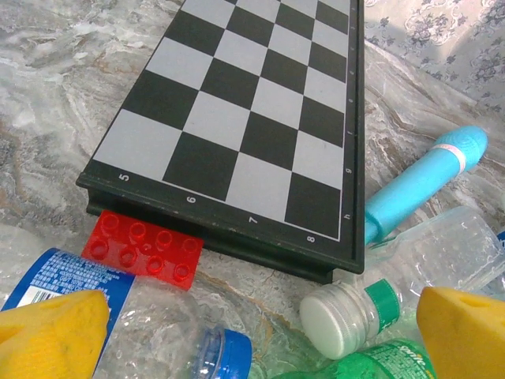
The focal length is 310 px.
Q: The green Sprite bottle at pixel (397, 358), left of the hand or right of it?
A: Right, judging by the image.
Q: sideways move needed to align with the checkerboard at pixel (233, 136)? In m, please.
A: Estimate: 0.018m left.
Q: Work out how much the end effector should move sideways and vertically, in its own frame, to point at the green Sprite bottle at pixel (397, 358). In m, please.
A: You'd move 0.076m right and 0.086m down.
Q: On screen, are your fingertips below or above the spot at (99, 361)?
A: The fingertips appear above the spot at (99, 361) in the camera image.
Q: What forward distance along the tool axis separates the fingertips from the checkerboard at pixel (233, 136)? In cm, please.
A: About 14.1cm, forward only.
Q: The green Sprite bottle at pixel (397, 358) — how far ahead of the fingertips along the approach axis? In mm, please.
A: It's 45mm.
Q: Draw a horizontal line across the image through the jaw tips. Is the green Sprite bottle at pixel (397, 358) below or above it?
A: In the image, the green Sprite bottle at pixel (397, 358) is below the jaw tips.
